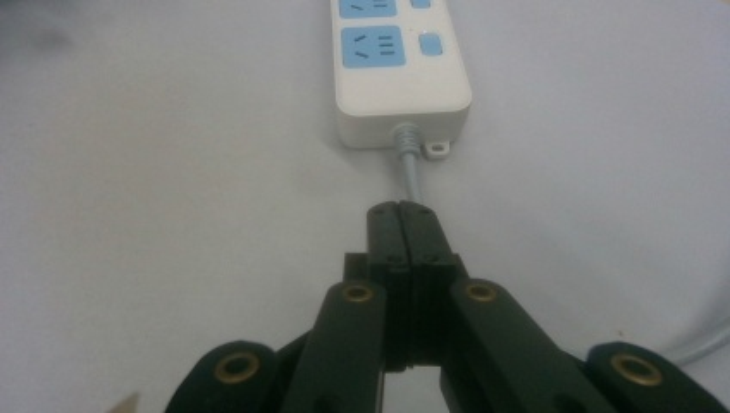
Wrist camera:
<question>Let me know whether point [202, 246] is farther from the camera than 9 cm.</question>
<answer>yes</answer>
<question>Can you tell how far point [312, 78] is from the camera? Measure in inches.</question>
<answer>9.2 in</answer>
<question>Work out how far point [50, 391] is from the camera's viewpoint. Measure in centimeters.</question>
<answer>15.2 cm</answer>
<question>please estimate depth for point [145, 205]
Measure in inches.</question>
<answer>7.6 in</answer>
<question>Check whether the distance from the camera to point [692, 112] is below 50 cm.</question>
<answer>yes</answer>
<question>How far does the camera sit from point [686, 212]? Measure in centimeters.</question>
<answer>19.4 cm</answer>
